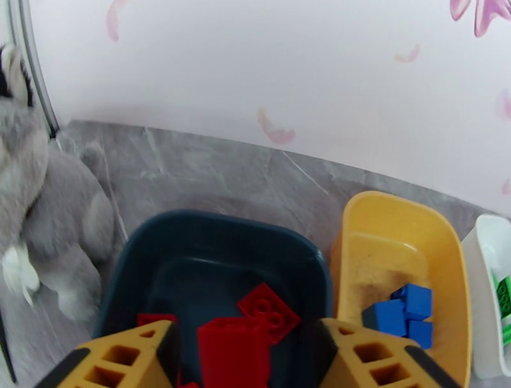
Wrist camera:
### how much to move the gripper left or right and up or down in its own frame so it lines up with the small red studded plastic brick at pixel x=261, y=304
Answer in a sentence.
Aligning the claw with the small red studded plastic brick at pixel x=261, y=304 in the gripper's own frame takes 10 millimeters to the right and 95 millimeters down.

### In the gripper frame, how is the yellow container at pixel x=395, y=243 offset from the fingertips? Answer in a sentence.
Measured from the fingertips in the tool frame, the yellow container at pixel x=395, y=243 lies 173 millimeters to the right, 90 millimeters down and 166 millimeters forward.

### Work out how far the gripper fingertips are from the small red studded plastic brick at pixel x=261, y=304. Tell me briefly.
135 millimeters away.

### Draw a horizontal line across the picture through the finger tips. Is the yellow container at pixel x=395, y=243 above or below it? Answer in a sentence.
In the picture, the yellow container at pixel x=395, y=243 is above the finger tips.

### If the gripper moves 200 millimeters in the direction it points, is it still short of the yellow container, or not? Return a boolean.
False

